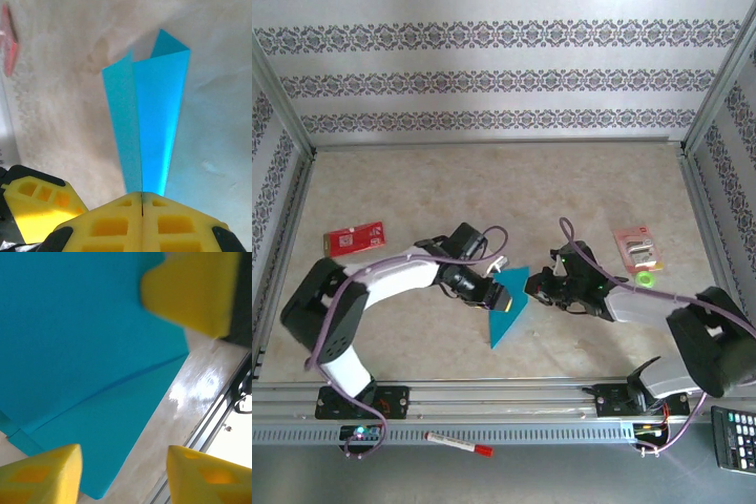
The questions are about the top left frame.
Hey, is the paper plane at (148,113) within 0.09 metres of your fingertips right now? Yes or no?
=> Yes
